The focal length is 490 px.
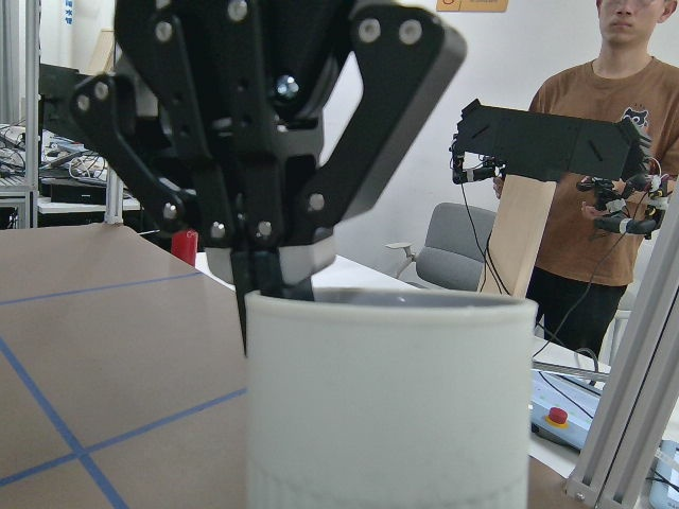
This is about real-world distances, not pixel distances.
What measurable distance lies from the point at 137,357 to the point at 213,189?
597 millimetres

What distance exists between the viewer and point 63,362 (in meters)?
0.65

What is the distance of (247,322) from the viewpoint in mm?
156

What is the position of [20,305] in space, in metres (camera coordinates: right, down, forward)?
(-0.507, 0.084, 0.774)

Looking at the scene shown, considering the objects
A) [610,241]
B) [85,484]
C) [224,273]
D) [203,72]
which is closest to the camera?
[203,72]

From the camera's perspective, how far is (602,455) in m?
0.52

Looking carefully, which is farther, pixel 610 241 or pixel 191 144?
pixel 610 241

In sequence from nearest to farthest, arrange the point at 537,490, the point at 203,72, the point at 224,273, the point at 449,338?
the point at 449,338, the point at 203,72, the point at 224,273, the point at 537,490

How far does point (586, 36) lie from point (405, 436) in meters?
2.59

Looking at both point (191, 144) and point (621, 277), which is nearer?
point (191, 144)

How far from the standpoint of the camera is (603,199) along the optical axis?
1345 millimetres

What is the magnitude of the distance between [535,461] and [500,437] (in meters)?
0.53

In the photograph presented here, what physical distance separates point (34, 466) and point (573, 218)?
1432mm

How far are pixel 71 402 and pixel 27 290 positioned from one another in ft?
1.18

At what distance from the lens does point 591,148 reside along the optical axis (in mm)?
1066

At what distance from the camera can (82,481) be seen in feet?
1.52

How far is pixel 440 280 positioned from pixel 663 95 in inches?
49.61

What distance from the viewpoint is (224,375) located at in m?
0.68

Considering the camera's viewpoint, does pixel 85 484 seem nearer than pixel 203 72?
No

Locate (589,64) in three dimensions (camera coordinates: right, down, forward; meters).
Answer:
(0.835, -0.635, 1.644)

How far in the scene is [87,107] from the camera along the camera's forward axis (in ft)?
0.58

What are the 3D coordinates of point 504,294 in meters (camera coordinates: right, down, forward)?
(0.414, 0.105, 1.241)

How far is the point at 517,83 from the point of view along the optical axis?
2.44 metres
